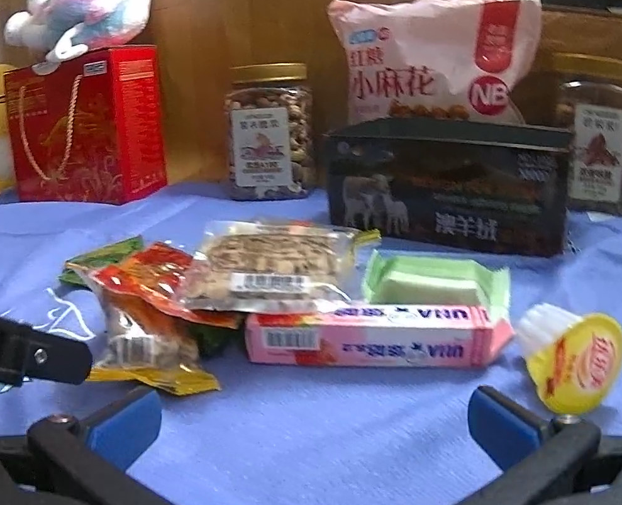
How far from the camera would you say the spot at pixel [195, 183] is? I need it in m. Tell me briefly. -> Depth: 0.61 m.
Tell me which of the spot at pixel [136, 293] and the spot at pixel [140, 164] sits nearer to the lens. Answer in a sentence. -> That's the spot at pixel [136, 293].
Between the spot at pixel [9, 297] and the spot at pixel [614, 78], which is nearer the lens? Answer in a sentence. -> The nearer one is the spot at pixel [9, 297].
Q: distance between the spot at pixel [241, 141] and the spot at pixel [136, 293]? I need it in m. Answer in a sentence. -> It comes to 0.34 m.
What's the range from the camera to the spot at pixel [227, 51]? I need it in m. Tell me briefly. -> Roughly 0.58 m.
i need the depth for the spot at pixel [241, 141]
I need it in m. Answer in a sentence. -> It's roughly 0.51 m from the lens.
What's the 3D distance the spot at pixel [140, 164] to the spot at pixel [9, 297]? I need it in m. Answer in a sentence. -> It comes to 0.30 m.
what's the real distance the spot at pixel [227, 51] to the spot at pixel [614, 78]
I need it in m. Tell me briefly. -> About 0.47 m apart.
